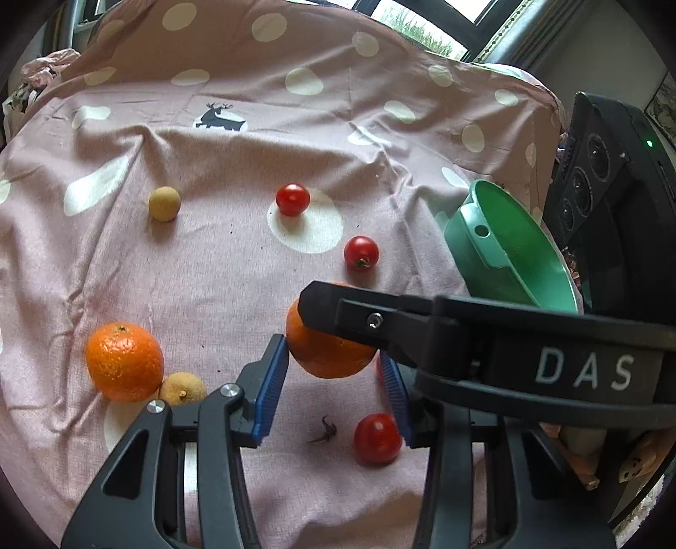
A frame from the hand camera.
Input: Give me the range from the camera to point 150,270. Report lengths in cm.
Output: Point 150,270 sits about 14.0 cm away.
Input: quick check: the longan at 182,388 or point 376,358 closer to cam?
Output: The longan at 182,388 is the nearer one.
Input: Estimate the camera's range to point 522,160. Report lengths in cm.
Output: Somewhere near 48.5 cm.
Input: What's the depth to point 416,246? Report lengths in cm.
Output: 22.6 cm.
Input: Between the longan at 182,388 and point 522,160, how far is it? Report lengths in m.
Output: The distance is about 0.748 m.
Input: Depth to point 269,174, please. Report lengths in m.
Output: I'd estimate 0.217 m.
